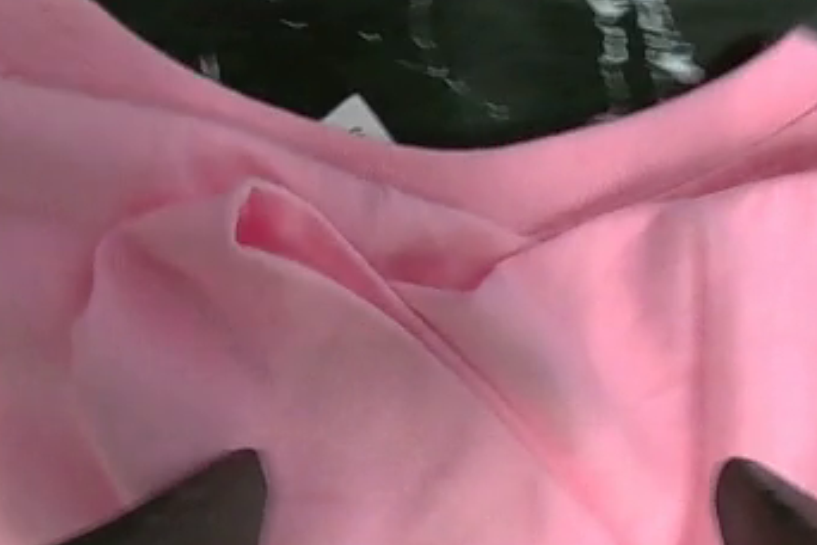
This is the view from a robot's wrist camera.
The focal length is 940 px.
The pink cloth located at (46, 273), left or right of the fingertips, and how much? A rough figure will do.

For the pink cloth located at (46, 273): 6 cm to the left.

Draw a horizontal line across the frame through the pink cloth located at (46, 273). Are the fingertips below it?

Yes.

